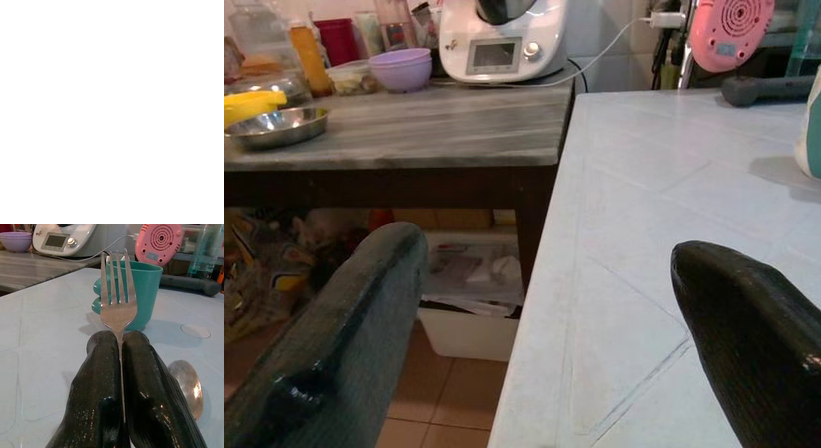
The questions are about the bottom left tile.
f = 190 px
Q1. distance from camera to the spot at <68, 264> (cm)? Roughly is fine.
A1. The spot at <68, 264> sits about 68 cm away.

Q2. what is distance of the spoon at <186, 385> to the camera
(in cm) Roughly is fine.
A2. Looks like 17 cm.

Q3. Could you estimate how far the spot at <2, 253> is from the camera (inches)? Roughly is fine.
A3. The camera is 32 in from the spot at <2, 253>.

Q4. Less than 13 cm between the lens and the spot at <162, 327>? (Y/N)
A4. N.

